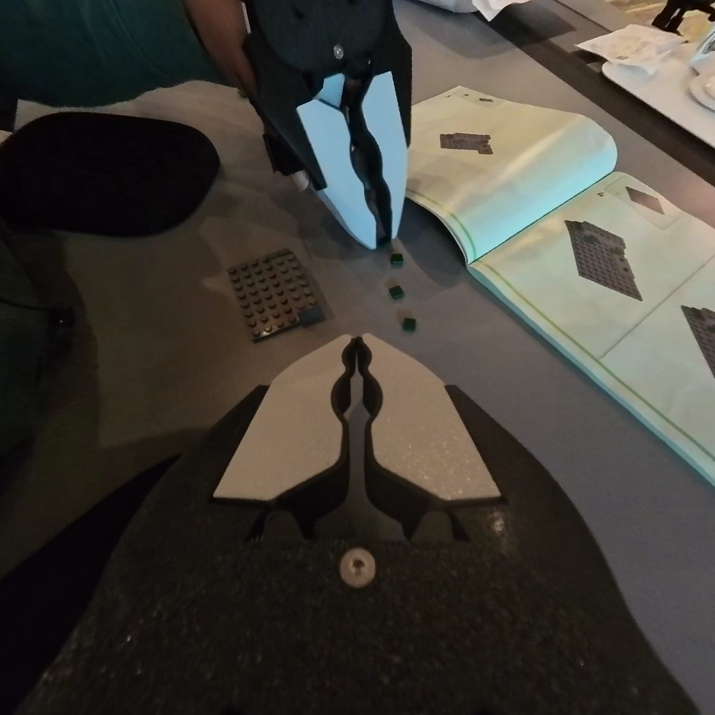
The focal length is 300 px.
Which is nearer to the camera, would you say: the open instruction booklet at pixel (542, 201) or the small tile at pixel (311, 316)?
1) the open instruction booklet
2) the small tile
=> 2
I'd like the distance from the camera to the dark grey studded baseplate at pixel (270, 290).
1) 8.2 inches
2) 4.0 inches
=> 1
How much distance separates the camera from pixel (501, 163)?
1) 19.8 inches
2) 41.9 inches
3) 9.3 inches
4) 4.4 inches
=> 3
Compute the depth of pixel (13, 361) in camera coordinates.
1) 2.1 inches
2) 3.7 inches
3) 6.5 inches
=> 3
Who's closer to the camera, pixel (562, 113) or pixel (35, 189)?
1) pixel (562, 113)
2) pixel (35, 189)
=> 2
